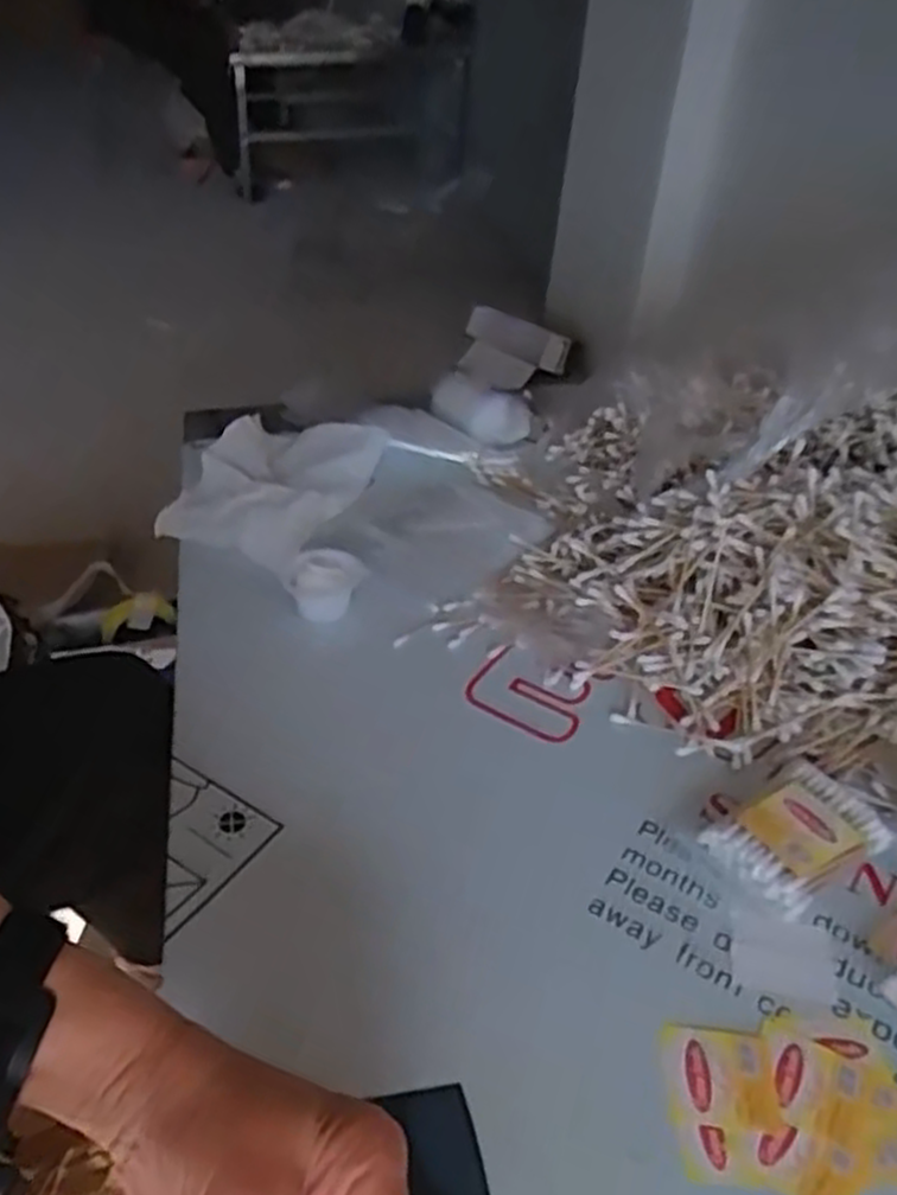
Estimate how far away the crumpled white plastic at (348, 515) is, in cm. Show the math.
Edges: (156, 533), (538, 515)
True span ≈ 29.8 cm
Apparent span = √((538 − 156)² + (533 − 515)²) = 382 px
Focal length ≈ 920 px
Depth = focal length × true span ÷ apparent span = 920 × 29.8 ÷ 382 = 71.8 cm
